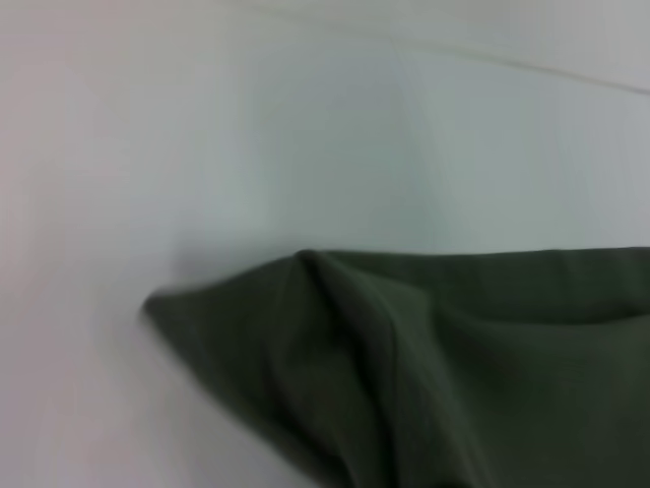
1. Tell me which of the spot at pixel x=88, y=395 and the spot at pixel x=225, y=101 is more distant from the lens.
the spot at pixel x=225, y=101
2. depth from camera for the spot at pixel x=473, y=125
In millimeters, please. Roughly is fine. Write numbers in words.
three hundred ninety millimetres
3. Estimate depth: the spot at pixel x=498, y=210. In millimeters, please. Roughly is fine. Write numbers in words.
three hundred sixty-nine millimetres
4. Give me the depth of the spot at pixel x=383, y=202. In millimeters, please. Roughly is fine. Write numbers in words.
three hundred thirty-two millimetres
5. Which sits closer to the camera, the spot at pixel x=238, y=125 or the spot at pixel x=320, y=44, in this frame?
the spot at pixel x=238, y=125
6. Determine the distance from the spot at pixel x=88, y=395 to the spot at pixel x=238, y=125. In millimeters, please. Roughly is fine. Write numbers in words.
one hundred forty-seven millimetres
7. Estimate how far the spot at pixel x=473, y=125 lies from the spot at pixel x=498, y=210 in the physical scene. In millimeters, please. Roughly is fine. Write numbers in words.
sixty millimetres
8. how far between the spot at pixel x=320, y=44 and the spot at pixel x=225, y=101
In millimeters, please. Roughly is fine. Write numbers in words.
seventy-nine millimetres
